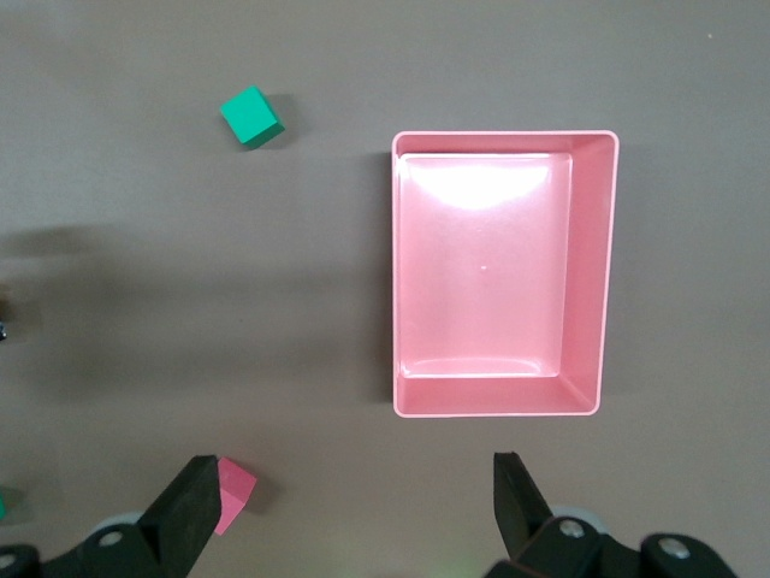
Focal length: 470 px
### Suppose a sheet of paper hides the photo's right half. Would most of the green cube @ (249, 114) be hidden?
No.

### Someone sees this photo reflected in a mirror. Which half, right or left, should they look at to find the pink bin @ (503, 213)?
Left.

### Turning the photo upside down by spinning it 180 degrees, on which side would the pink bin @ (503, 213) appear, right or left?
Left.

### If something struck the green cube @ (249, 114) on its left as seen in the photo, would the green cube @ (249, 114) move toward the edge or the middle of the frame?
The middle.

